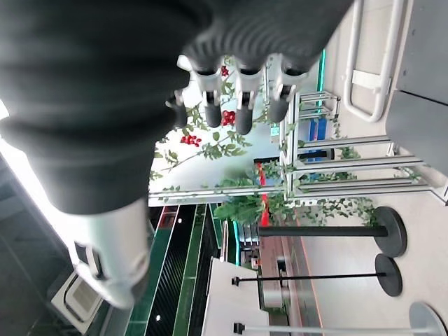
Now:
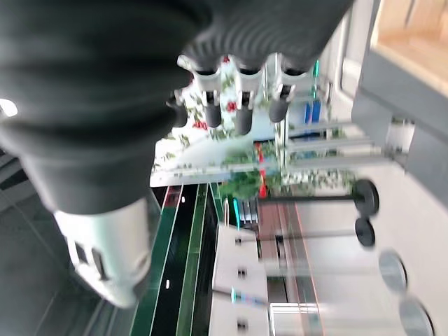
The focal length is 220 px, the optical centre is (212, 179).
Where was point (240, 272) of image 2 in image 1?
[236, 325]
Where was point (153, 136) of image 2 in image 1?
on the gripper
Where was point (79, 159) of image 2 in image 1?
on the gripper
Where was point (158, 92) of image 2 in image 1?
on the gripper
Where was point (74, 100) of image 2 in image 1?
on the gripper
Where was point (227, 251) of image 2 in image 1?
[221, 296]
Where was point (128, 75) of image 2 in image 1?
on the gripper
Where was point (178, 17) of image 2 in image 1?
on the gripper
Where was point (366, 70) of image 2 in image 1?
[411, 66]
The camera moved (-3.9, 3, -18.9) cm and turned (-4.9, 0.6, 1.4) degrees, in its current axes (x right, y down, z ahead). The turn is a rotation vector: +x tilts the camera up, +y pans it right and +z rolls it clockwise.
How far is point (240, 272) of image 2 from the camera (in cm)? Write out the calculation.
Same point in image 1: (236, 325)
Lens distortion: small
Without the rotation = (236, 325) rotated by (4.9, -0.6, -1.4) degrees = (236, 299)
Disparity in y = 299 - 272 = 27 px
Pixels from centre = 299 - 179 = 120 px
Depth = (focal length * move down - pixels from centre * move ahead) / disparity = (220 * 3 - 120 * (-18.9)) / 27 = (660 - (-2268)) / 27 = 2928 / 27 = 108.4 cm
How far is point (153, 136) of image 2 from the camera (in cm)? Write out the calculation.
Same point in image 1: it moves with the camera, so can't triangulate
Depth by eye ~ 8.0 cm
